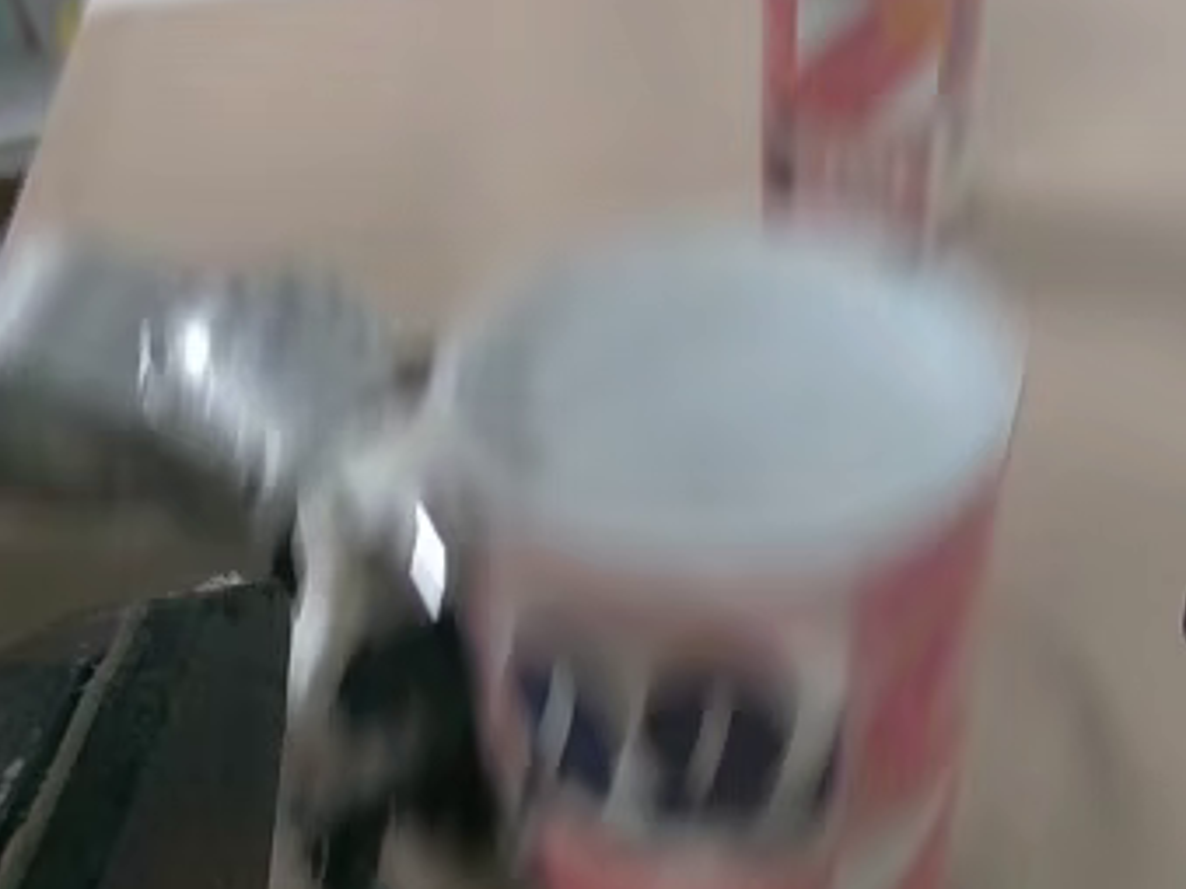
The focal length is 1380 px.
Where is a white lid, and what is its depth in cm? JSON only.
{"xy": [753, 397], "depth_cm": 17.6}
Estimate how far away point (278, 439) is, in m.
0.29
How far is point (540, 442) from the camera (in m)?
0.17
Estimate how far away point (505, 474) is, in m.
0.16
